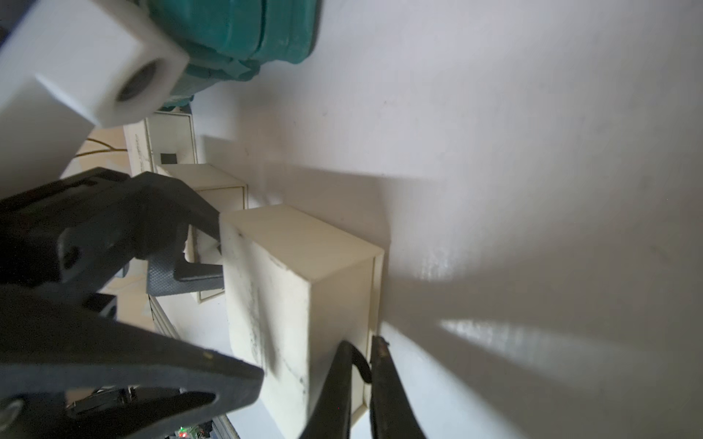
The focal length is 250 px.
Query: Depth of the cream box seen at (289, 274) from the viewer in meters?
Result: 0.082
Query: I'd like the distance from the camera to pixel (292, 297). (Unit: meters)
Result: 0.083
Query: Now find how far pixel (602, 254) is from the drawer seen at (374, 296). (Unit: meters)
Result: 0.070
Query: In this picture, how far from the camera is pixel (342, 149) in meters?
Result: 0.102
